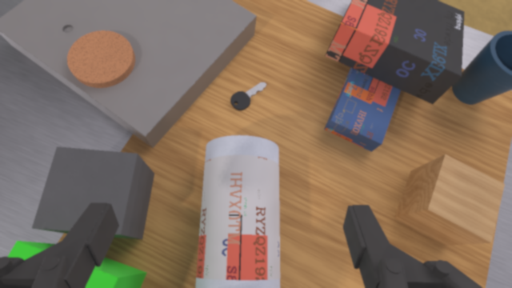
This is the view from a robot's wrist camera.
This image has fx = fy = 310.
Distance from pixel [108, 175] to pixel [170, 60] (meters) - 0.12 m
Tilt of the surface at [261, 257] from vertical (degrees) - 63 deg
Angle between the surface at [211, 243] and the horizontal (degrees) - 41 deg
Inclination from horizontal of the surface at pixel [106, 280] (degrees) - 0 deg
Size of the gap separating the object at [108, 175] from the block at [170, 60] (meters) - 0.02 m
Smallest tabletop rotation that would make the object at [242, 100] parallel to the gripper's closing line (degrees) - 39 deg
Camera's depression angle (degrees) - 69 deg
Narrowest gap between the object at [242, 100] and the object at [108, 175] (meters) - 0.09 m
